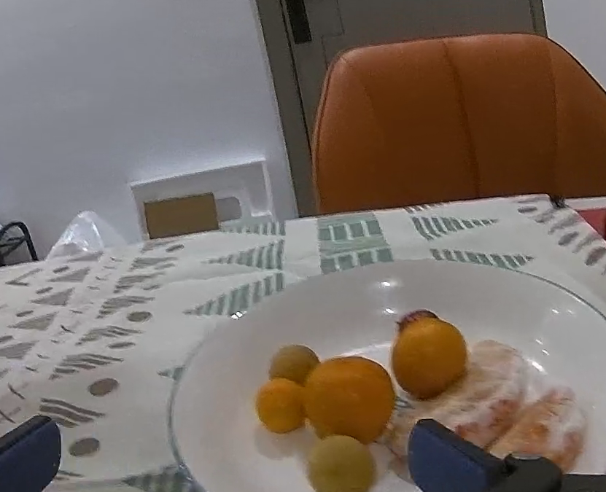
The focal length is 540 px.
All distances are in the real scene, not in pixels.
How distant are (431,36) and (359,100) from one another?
1.005 m

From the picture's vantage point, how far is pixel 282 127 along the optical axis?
1682mm

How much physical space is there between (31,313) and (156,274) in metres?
0.118

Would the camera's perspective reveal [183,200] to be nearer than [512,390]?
No

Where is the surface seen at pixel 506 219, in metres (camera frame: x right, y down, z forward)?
(0.179, -0.025, 0.456)

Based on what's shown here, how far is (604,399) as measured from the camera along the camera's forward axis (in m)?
0.195

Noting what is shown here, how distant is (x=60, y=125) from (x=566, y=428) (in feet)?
6.065

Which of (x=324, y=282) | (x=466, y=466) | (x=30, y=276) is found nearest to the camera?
(x=466, y=466)

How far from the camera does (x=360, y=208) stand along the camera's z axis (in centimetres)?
68.9

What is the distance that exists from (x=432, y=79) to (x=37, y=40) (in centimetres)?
144.7

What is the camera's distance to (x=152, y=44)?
63.19 inches

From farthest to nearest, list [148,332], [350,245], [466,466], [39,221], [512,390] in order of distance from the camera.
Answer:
[39,221] → [350,245] → [148,332] → [512,390] → [466,466]

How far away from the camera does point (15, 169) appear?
1.769 m

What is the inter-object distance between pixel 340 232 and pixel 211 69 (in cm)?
130.3

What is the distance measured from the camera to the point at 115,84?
1.655m

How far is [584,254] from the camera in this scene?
345mm

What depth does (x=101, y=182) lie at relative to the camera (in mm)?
1775

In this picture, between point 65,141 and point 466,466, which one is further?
point 65,141

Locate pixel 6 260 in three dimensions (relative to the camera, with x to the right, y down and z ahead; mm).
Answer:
(-1067, 38, 1766)

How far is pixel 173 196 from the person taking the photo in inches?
68.34

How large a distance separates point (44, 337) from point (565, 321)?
359mm

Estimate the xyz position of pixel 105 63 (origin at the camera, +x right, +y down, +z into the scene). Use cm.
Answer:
(-62.6, -61.1, 163.0)
